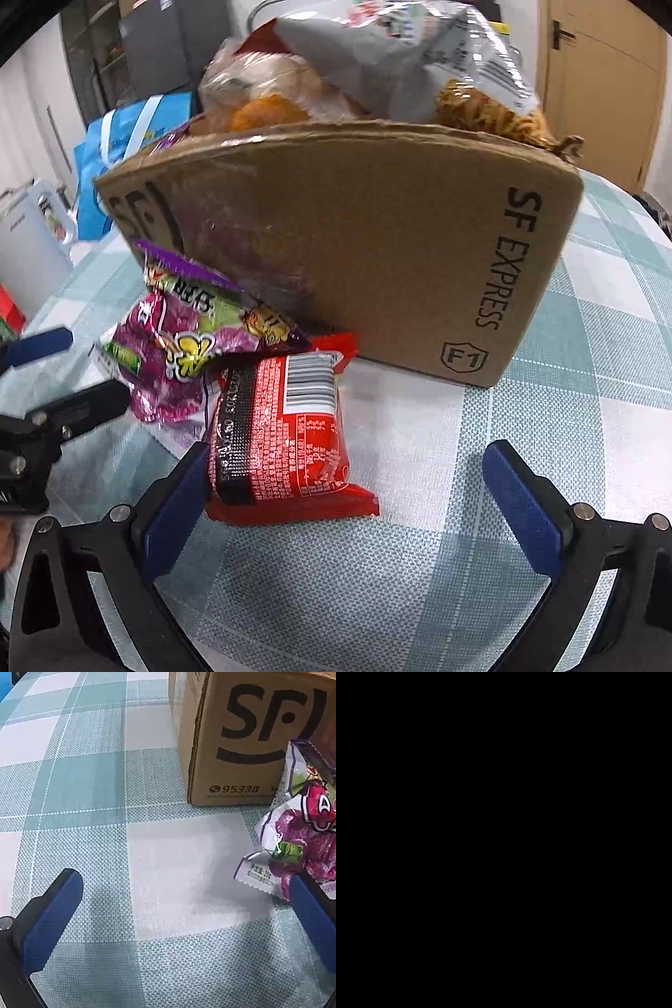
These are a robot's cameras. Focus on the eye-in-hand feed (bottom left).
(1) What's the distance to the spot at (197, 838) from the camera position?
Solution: Relative to the camera, the spot at (197, 838) sits at a depth of 0.191 metres.
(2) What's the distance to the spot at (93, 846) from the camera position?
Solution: Relative to the camera, the spot at (93, 846) sits at a depth of 0.186 metres.
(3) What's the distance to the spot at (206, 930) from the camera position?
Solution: Relative to the camera, the spot at (206, 930) sits at a depth of 0.154 metres.
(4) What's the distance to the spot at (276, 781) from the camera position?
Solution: Relative to the camera, the spot at (276, 781) sits at a depth of 0.175 metres.
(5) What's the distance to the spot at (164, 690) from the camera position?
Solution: Relative to the camera, the spot at (164, 690) sits at a depth of 0.320 metres.
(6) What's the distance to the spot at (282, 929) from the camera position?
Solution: Relative to the camera, the spot at (282, 929) sits at a depth of 0.152 metres.
